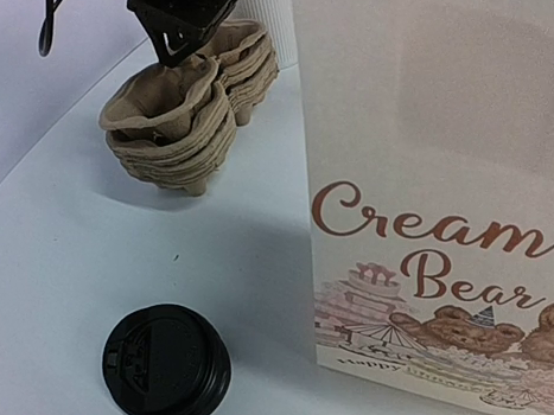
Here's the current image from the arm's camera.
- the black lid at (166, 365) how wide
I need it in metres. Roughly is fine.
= 0.09
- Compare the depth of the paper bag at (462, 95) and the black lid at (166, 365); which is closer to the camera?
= paper bag
